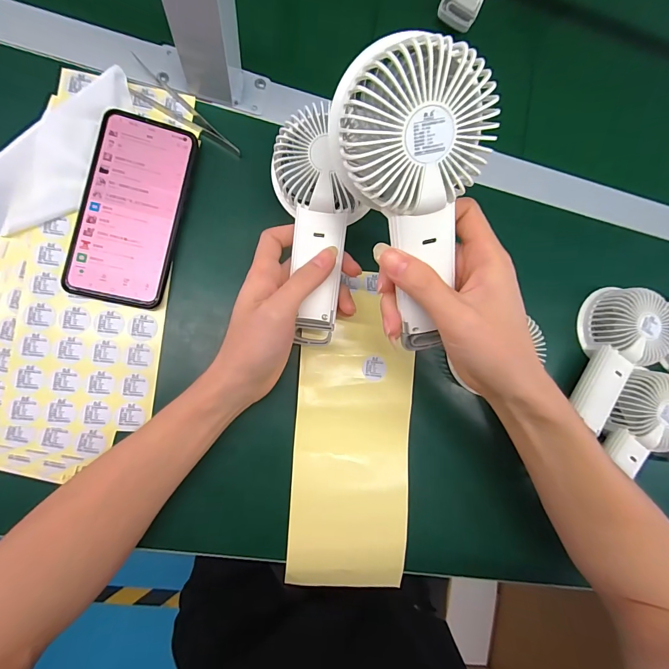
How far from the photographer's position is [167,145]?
1.014ft

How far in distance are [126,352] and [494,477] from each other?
0.374 meters

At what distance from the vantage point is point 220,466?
0.308m

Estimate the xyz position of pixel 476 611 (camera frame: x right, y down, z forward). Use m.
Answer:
(0.469, 0.919, 1.183)

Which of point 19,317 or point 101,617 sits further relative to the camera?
point 101,617

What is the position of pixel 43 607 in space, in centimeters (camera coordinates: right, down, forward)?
(-19.0, 17.9, 23.3)

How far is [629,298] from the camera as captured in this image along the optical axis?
0.360 m

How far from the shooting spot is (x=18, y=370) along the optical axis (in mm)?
288

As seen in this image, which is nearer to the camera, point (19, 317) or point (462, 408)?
point (19, 317)

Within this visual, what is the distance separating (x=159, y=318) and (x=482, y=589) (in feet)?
4.595

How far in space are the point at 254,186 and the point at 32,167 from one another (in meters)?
0.179

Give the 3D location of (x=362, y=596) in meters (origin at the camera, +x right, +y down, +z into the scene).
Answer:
(0.031, 0.297, 0.404)

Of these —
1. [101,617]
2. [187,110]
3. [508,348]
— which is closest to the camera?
[508,348]

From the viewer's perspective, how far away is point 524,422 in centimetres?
24.4

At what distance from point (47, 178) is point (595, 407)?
0.542m

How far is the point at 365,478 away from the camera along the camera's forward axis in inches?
12.94

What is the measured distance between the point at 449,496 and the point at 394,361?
166 mm

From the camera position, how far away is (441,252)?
0.715 feet

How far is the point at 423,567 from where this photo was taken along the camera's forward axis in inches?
14.05

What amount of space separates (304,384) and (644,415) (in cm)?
33.9

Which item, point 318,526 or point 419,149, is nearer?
point 419,149

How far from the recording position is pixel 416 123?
0.567ft

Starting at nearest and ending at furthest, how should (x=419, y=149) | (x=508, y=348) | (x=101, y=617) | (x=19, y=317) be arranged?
(x=419, y=149), (x=508, y=348), (x=19, y=317), (x=101, y=617)
